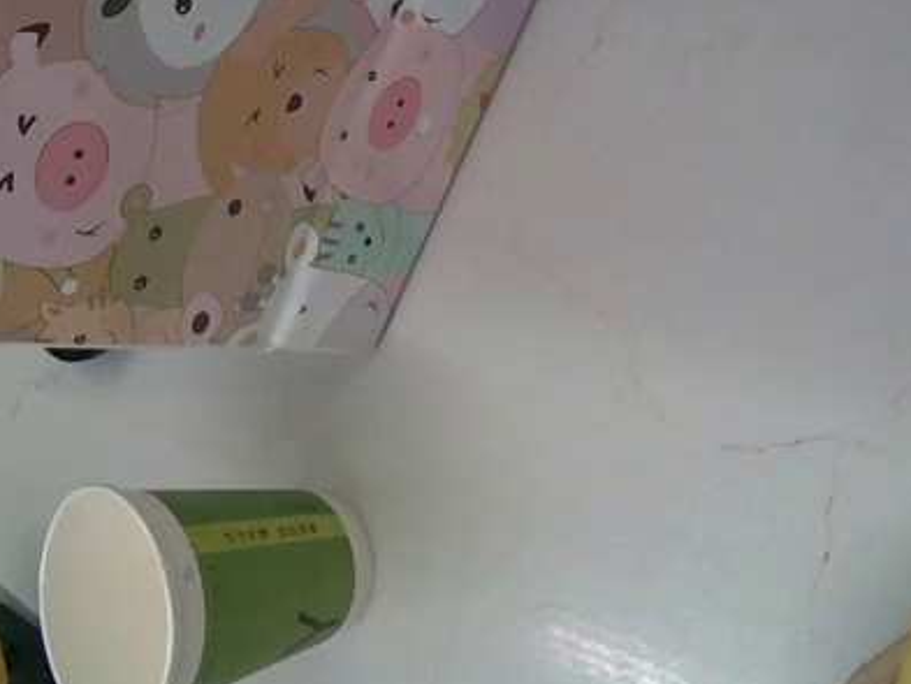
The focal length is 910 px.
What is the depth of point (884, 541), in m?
0.26
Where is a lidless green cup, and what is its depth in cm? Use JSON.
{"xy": [177, 594], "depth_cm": 29.8}
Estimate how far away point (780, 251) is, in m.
0.28
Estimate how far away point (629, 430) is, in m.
0.31
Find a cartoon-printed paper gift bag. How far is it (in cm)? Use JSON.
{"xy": [105, 61], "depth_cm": 23.8}
